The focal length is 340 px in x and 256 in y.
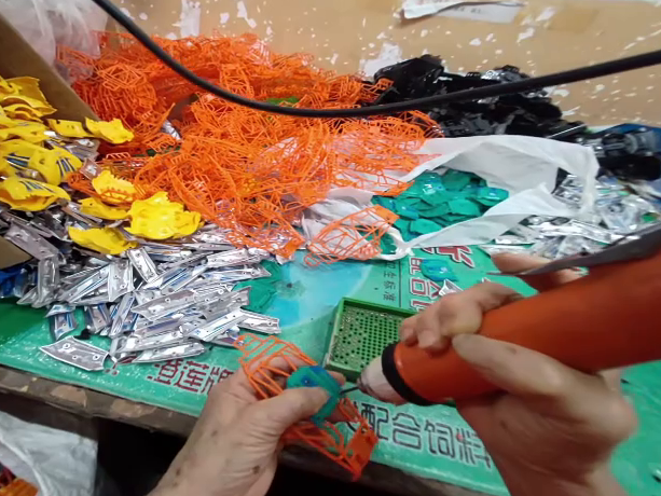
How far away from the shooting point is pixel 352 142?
20.74 inches

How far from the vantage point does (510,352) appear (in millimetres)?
156

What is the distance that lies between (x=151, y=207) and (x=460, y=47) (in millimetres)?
769

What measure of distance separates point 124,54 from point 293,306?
0.663 metres

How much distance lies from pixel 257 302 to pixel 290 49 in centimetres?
76.1

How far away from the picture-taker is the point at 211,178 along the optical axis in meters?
0.437

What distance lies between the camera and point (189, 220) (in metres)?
0.388

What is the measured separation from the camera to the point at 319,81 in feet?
2.183

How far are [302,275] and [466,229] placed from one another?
239 millimetres

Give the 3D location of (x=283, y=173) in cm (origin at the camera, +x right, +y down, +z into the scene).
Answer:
(-6.7, -13.6, 45.7)

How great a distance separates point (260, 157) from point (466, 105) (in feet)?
1.528

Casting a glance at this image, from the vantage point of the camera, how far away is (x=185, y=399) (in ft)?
0.945

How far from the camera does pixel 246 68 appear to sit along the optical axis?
0.609m

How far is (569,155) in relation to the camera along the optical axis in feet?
1.613

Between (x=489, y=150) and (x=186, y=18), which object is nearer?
(x=489, y=150)

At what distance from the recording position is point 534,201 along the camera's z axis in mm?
509

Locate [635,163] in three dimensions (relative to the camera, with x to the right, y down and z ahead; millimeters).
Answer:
(554, -215, 732)

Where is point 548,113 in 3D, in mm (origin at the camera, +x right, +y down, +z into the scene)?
(407, -344, 708)

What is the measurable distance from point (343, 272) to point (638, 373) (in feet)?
0.996
